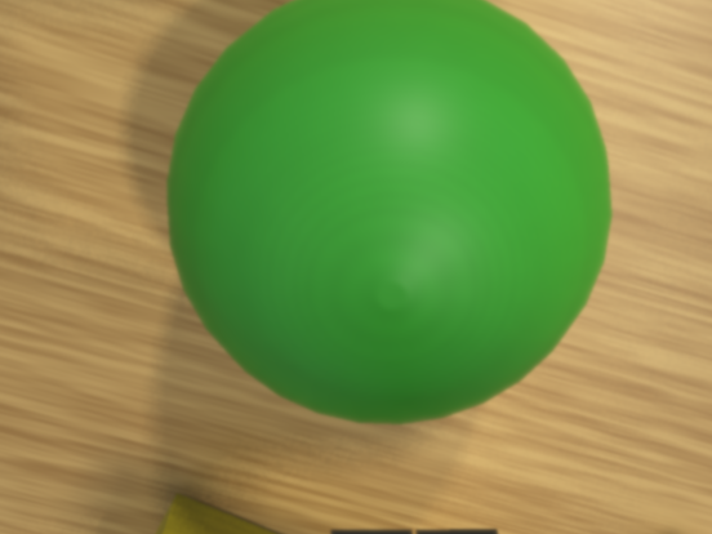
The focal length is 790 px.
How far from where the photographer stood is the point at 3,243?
0.162m

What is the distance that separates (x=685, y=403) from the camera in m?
0.175

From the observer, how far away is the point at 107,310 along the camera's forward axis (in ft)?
0.551

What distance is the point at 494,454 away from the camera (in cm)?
18.1

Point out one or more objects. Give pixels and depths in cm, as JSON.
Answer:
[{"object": "ball", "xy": [388, 200], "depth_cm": 9.0}]

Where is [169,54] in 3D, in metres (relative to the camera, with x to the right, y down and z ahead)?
(-0.035, -0.040, 0.147)

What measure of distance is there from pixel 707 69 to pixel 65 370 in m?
0.145

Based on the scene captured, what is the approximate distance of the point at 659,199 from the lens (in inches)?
6.17

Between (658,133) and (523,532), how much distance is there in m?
0.098

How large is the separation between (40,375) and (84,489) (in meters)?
0.031

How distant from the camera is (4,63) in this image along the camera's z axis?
0.487 feet

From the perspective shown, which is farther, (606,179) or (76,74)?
(76,74)

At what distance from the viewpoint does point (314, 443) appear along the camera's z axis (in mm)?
180

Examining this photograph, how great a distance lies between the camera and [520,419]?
0.581 feet

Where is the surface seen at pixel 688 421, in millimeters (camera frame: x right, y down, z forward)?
(74, 34, 177)

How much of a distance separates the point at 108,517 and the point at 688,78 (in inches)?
6.31
